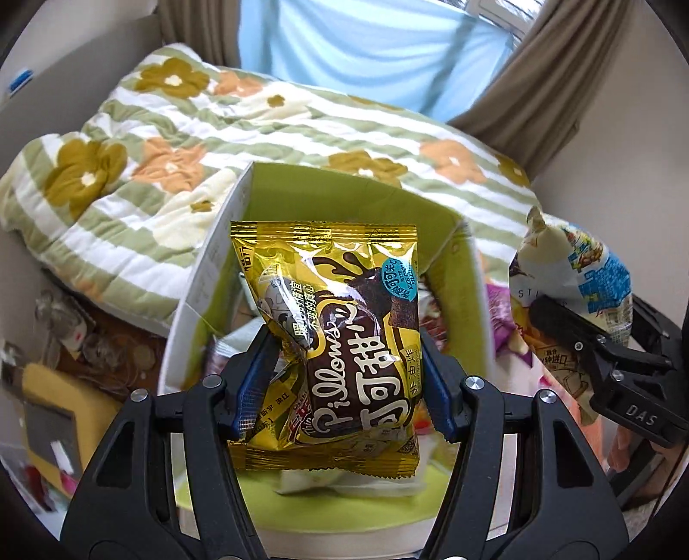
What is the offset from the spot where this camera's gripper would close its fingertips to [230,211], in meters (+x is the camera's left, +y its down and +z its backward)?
(0.100, -0.082, -0.086)

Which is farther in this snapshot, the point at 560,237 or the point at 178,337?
the point at 178,337

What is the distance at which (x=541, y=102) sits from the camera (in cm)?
83.2

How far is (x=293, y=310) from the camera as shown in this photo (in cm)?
9.2

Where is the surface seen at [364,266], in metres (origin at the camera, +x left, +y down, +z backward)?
(-0.008, 0.000, -0.105)

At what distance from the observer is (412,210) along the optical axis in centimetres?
28.9

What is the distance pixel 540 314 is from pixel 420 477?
18.1cm

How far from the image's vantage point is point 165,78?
2.007ft

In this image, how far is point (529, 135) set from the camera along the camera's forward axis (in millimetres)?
1013

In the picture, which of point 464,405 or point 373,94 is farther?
point 373,94

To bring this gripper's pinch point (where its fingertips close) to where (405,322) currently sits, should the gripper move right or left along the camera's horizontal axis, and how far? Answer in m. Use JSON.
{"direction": "right", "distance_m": 0.023}

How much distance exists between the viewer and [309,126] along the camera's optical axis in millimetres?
797

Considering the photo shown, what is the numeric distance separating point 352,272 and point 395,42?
1355mm

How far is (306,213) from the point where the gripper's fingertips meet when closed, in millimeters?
185

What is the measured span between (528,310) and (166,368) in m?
0.221

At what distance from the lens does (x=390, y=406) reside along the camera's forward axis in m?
0.084

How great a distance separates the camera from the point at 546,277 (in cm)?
9.6

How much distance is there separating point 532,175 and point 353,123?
3.356ft

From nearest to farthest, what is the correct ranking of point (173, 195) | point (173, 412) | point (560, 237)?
point (173, 412) < point (560, 237) < point (173, 195)

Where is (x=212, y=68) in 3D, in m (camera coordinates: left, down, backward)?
(0.543, -0.816, -0.772)

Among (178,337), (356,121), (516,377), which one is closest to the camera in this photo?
(178,337)

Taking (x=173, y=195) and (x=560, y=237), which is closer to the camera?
(x=560, y=237)

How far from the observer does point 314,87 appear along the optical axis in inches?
34.65

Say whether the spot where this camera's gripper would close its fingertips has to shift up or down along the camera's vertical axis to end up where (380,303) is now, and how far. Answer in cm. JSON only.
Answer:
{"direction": "up", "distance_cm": 2.1}

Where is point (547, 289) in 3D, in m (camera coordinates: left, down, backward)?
(-0.098, 0.012, -0.100)

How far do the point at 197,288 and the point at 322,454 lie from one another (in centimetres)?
14.6

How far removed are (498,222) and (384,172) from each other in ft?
1.386
